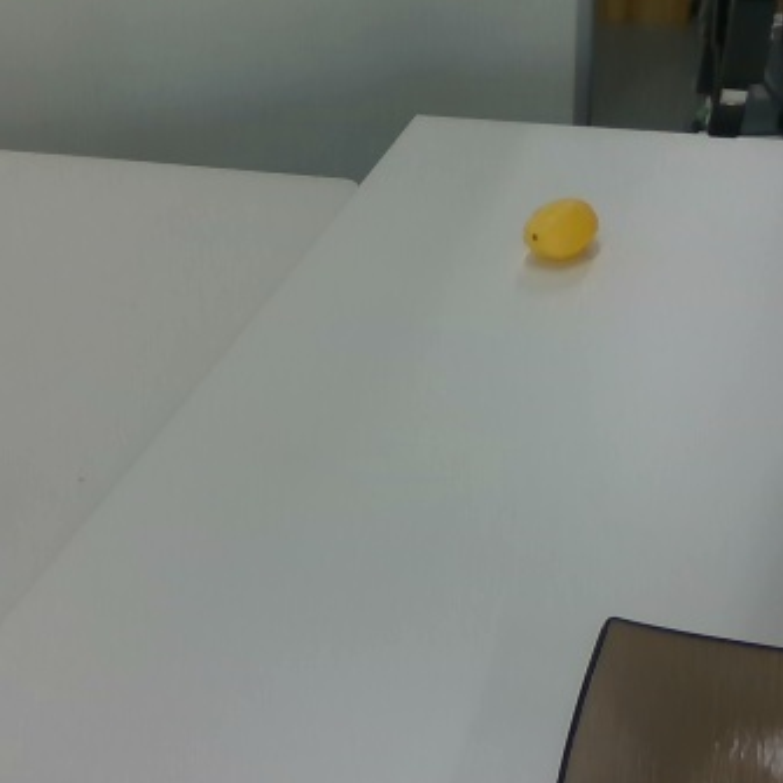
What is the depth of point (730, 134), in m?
0.99
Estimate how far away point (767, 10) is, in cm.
92.8
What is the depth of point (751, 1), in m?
0.93
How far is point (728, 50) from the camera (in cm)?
94.2
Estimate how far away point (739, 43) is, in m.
0.94
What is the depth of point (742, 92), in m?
0.97
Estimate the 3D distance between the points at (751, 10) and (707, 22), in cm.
10.8
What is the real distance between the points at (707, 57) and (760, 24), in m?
0.13
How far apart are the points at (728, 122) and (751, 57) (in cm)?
4.5
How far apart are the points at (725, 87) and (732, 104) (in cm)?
1.6
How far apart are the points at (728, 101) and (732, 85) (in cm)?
2.4
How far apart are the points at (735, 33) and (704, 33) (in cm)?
11.8
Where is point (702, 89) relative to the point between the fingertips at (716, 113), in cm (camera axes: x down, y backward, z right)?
-2.7, -3.5, -0.1
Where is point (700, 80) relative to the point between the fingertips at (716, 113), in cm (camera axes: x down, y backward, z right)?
-3.3, -3.1, -0.4
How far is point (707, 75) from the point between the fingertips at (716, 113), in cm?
4.6
